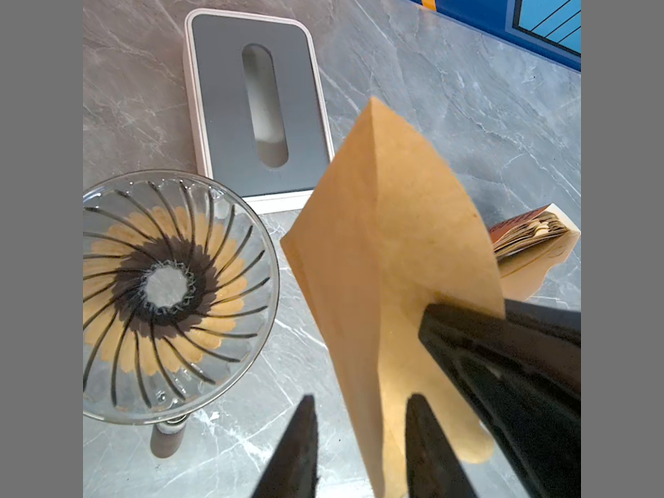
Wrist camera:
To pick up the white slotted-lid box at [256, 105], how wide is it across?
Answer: 12.8cm.
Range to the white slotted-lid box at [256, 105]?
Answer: 36.1cm.
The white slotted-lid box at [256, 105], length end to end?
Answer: 18.8cm.
